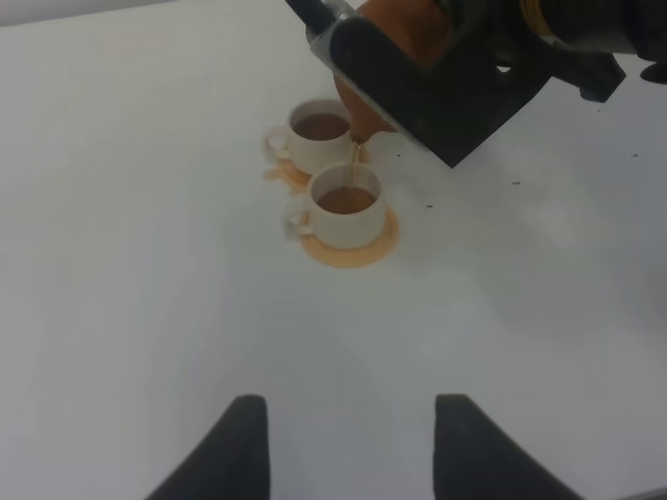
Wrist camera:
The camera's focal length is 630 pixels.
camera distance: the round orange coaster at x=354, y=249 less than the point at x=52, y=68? Yes.
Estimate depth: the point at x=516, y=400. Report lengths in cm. 30.7 cm.
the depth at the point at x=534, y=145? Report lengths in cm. 42.0 cm.
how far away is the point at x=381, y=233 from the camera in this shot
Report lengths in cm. 37.3 cm.
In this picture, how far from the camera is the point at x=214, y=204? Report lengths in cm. 40.3 cm.
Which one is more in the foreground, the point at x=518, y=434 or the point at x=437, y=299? The point at x=518, y=434.
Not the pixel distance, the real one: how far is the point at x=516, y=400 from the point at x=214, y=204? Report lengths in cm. 21.7 cm.
